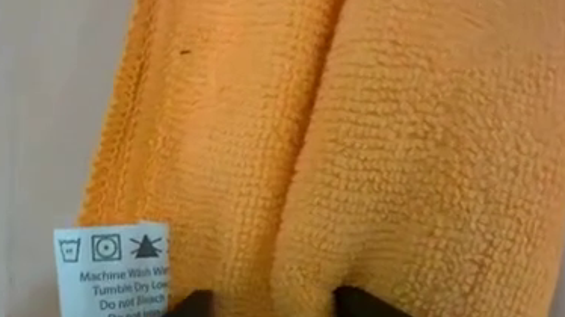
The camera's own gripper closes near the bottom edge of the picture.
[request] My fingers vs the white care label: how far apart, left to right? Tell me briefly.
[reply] Close to 36 mm left.
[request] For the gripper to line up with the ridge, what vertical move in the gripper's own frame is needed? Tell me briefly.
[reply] Looks like 11 mm up.
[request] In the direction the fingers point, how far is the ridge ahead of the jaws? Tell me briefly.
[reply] Roughly 8 mm.
